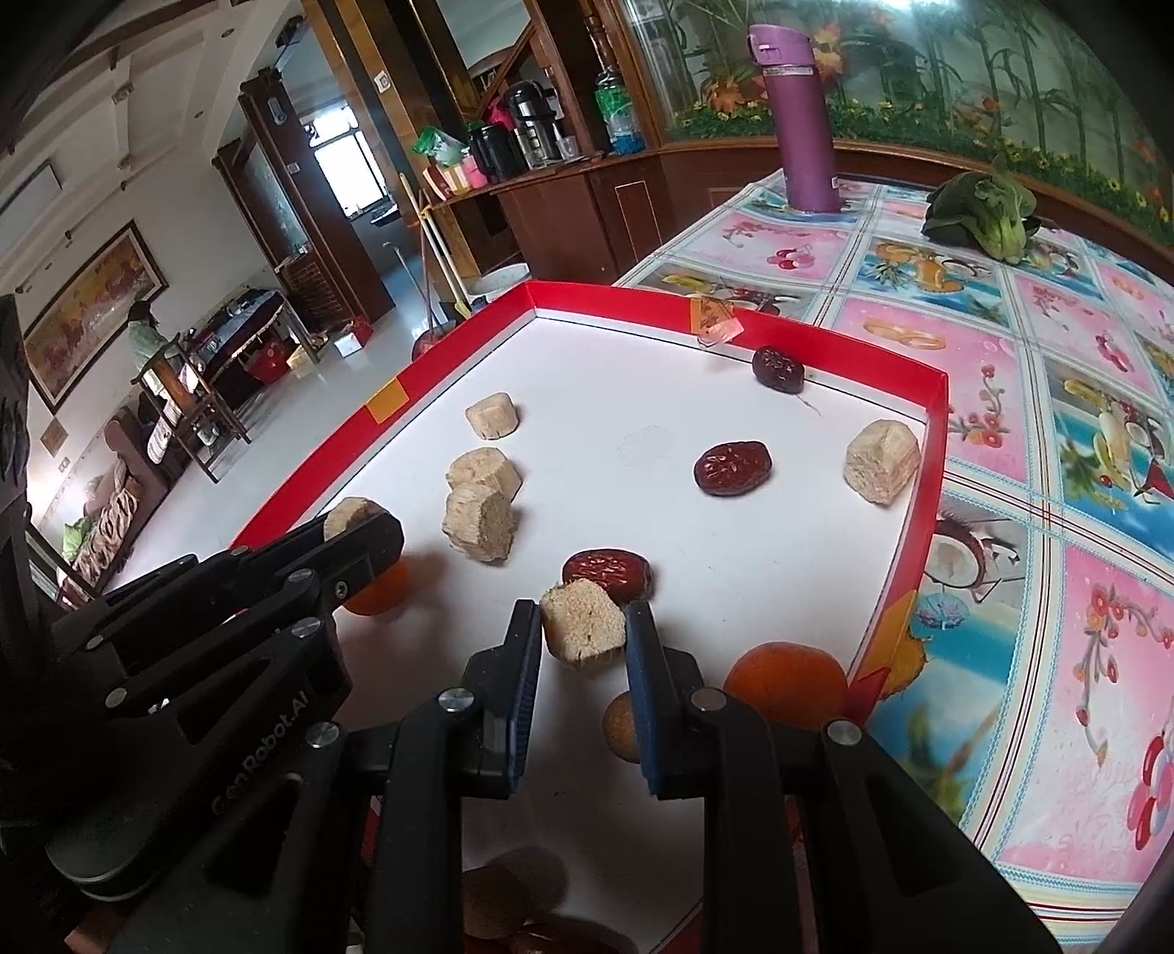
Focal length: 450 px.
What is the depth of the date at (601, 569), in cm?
14.5
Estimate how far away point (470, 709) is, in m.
0.074
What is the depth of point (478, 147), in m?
1.204
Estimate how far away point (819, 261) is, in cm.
28.5
